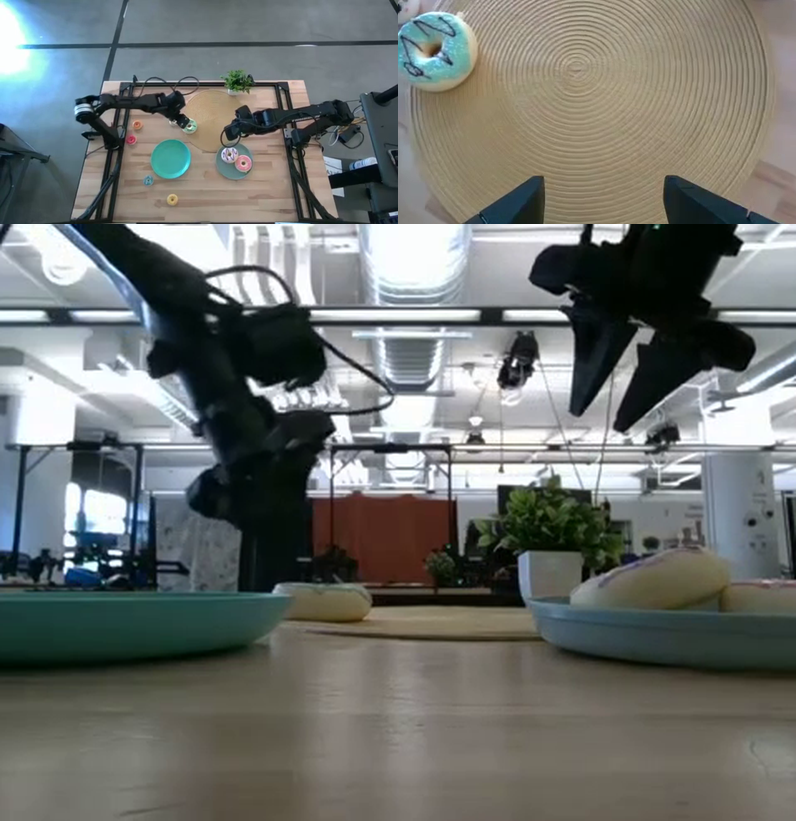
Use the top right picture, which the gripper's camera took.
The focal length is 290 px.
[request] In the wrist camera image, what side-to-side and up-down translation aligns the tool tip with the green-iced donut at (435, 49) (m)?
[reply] left 0.160 m and up 0.042 m
